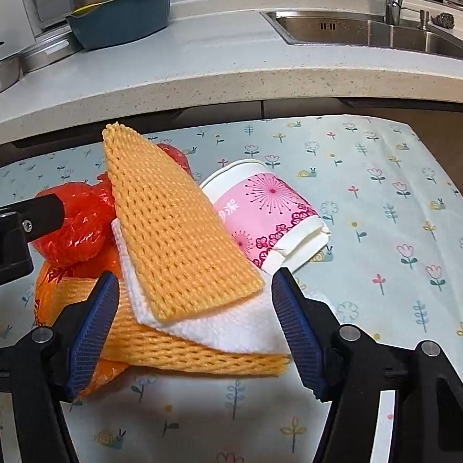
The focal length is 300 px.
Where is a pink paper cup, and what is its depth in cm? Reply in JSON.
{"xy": [267, 218], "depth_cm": 19.9}
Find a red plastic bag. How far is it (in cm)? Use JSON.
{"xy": [83, 233], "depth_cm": 16.0}
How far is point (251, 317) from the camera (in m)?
0.145
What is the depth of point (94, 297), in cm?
10.0
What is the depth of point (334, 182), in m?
0.258
